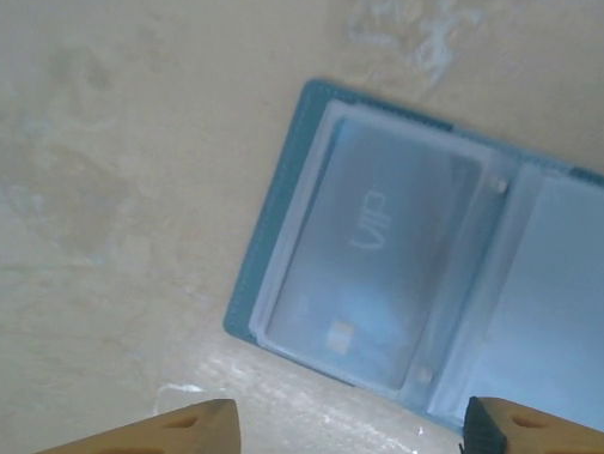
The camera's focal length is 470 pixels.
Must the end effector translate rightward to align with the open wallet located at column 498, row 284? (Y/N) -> Y
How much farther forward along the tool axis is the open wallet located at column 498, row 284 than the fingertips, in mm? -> 75 mm in the pointing direction.
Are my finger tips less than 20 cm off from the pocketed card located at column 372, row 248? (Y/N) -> Y
